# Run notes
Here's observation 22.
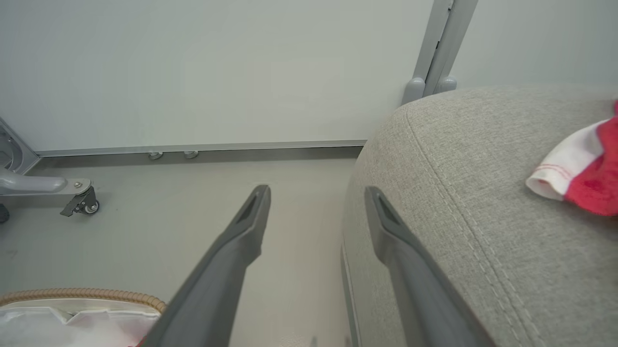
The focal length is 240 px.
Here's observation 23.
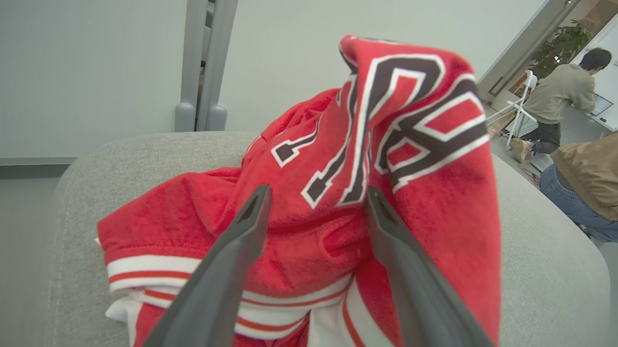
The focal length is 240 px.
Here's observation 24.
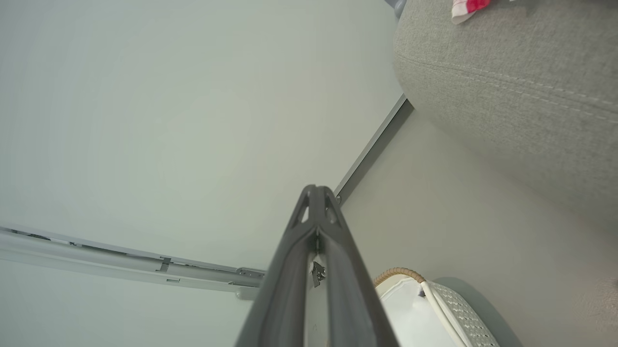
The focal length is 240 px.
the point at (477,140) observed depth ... 0.254 m
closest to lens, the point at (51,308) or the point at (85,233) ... the point at (51,308)
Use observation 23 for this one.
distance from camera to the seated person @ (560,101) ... 2.052 m
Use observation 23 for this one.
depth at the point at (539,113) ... 2.203 m
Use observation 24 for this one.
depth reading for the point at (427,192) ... 0.581 m
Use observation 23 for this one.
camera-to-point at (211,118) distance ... 0.571 m
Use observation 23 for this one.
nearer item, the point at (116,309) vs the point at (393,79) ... the point at (393,79)
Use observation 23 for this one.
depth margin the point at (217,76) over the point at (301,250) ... 0.414 m
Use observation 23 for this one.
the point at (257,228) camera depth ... 0.084 m
